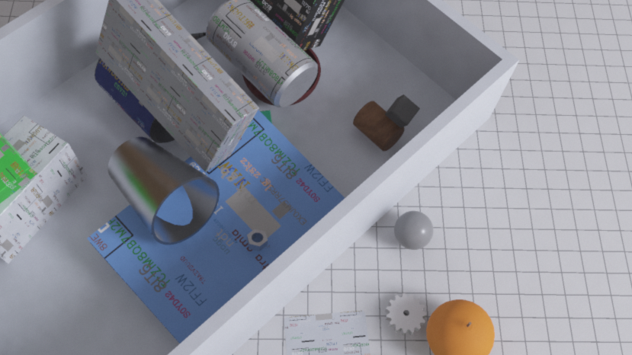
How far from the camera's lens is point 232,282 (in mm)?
705

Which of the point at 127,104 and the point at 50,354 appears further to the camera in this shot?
the point at 127,104

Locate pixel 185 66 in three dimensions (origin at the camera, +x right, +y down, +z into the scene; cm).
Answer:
(-12.4, -10.6, 65.6)

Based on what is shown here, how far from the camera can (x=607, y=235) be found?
77.9 cm

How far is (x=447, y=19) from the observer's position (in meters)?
0.761

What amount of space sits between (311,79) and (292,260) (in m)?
0.237

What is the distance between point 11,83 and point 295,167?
33.3 cm

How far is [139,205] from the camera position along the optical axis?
2.201 ft

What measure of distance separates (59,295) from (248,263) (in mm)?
201

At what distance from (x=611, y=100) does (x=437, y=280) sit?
0.339 m

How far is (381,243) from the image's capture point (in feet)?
2.505

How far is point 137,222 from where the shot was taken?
0.713 meters

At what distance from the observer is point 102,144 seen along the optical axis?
0.801m

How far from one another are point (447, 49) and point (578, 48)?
8.51 inches

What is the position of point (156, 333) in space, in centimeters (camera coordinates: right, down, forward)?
(-16.4, 16.0, 70.7)

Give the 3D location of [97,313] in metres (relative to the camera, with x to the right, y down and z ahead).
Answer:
(-0.227, 0.141, 0.713)

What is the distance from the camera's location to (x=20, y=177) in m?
0.669

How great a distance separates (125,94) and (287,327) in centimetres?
31.1

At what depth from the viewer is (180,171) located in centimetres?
67.0
